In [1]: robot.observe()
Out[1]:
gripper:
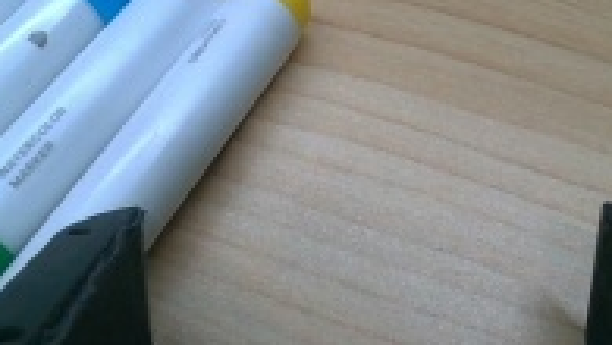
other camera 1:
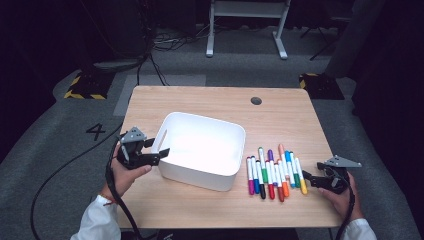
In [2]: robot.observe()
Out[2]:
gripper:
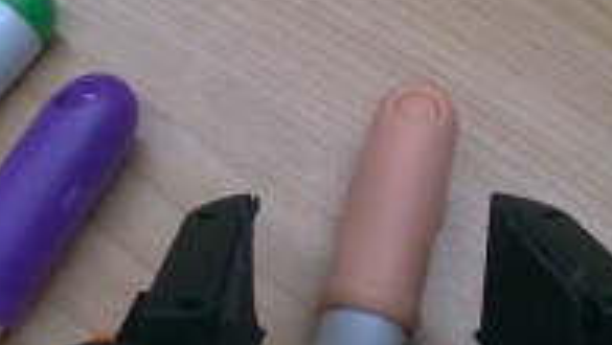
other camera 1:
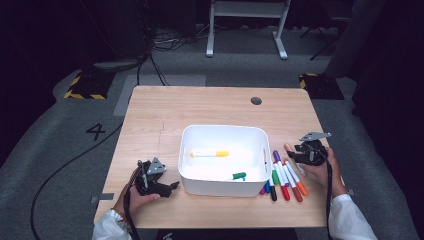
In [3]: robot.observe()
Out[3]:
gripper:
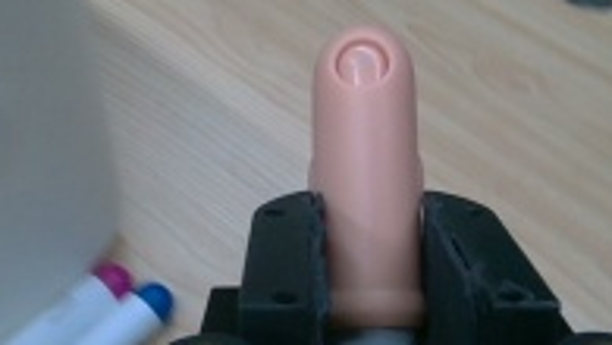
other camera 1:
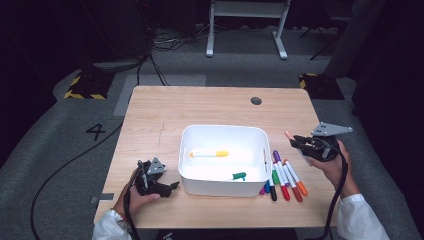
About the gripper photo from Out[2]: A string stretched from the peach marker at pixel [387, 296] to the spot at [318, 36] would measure 6.2 centimeters.
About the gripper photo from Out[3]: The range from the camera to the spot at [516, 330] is 7.4 centimeters.
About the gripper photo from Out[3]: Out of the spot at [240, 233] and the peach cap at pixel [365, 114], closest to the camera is the peach cap at pixel [365, 114].
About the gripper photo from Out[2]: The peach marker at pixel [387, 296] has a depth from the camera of 11.1 centimeters.
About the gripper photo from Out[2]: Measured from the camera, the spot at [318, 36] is 14.7 centimeters away.
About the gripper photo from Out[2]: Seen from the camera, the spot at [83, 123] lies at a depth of 11.8 centimeters.
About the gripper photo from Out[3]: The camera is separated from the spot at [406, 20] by 33.3 centimeters.
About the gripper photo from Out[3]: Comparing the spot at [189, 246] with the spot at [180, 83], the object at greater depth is the spot at [180, 83].
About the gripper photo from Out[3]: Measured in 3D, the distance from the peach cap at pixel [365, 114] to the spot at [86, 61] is 8.9 centimeters.
